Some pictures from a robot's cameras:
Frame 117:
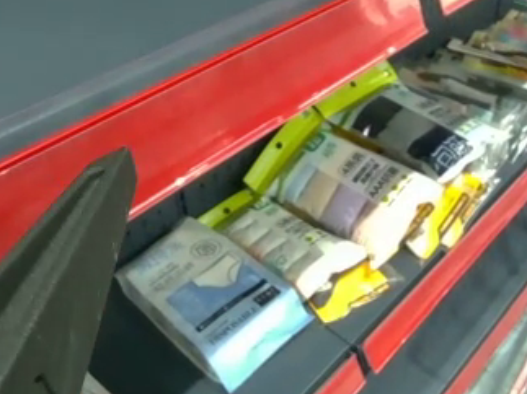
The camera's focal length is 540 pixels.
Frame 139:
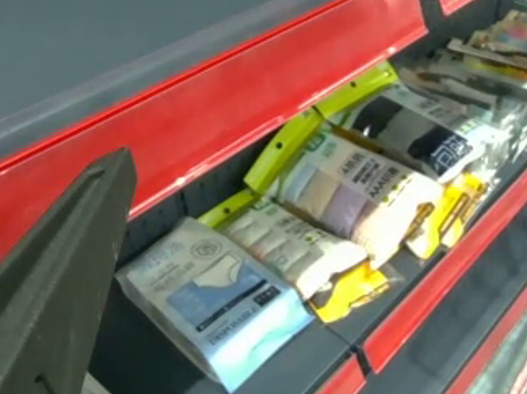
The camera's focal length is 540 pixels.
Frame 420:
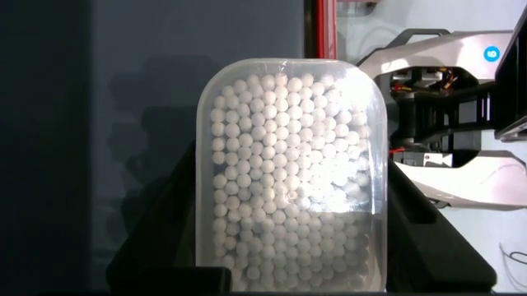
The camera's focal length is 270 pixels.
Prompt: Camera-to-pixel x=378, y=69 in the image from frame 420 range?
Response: 839 mm

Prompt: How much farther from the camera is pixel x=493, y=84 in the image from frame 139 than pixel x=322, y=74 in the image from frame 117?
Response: 582 mm

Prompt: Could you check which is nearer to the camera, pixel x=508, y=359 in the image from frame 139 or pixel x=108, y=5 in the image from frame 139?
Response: pixel x=108, y=5 in the image from frame 139

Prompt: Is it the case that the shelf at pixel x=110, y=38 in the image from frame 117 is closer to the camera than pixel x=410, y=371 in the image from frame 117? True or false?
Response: true

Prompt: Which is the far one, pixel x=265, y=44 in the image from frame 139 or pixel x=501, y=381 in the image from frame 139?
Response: pixel x=501, y=381 in the image from frame 139

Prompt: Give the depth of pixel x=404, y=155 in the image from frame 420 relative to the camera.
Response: 840 mm

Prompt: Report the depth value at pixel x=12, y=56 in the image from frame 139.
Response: 214 mm

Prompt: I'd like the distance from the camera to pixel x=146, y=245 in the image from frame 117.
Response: 666 mm

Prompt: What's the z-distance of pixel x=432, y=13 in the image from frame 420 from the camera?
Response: 1019 mm

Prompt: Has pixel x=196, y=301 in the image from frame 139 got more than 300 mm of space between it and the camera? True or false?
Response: true

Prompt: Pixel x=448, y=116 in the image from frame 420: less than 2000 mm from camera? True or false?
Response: true

